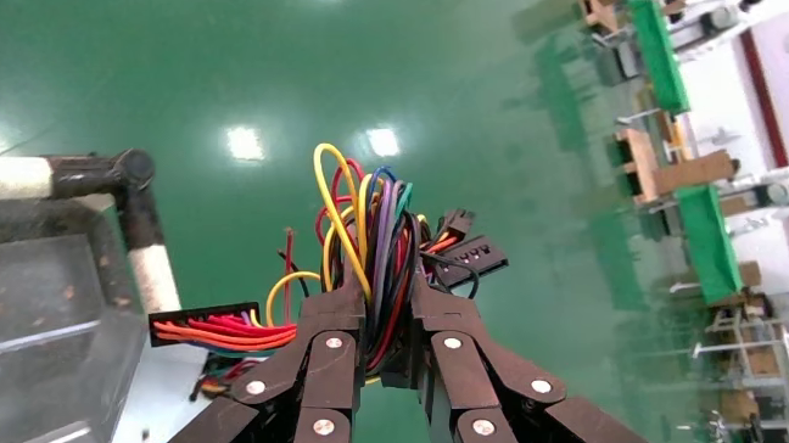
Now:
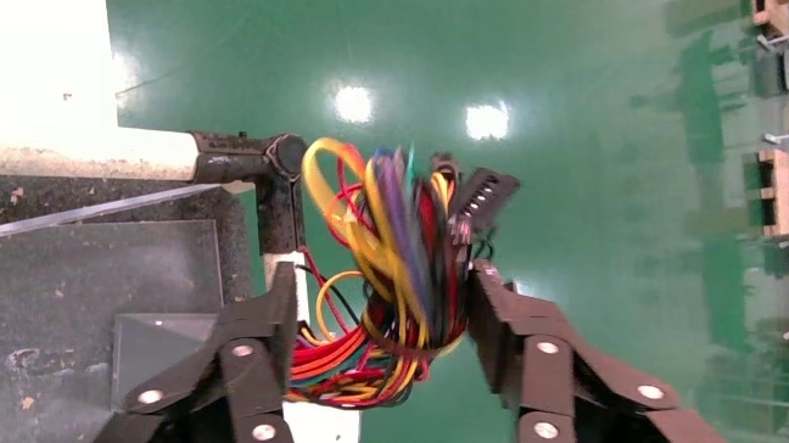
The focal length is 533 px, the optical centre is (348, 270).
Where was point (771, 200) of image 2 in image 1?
[634, 173]
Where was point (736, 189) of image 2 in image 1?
[604, 169]
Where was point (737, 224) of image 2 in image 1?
[612, 199]
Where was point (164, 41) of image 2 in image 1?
[36, 104]
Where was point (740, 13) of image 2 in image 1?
[575, 17]
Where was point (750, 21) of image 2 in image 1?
[584, 23]
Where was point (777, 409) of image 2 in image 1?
[680, 357]
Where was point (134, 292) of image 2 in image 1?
[16, 304]
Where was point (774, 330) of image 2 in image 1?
[663, 287]
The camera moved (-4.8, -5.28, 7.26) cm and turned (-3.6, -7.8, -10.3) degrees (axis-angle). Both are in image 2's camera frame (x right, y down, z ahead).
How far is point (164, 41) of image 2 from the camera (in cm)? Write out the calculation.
Match in image 1: (36, 104)
Lens distortion: small
Corrected for the turn = (36, 104) rotated by (3.6, 7.8, 10.3) degrees = (156, 33)
Shift in x = 156 - 164 = -8 px, too small to triangulate
Estimated depth ≈ 122.4 cm
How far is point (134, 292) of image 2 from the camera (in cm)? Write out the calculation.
Match in image 1: (16, 304)
Lens distortion: small
Corrected for the turn = (16, 304) rotated by (3.6, 7.8, 10.3) degrees = (111, 220)
Shift in y = 220 - 292 = -72 px
Pixels from centre = 220 - 270 = -50 px
Depth = (focal length * move down - pixels from centre * move ahead) / shift = (533 * (-5.28) - (-50) * 7.26) / (-72) = (-2814.24 - (-363)) / (-72) = -2451.24 / (-72) = 34.0 cm
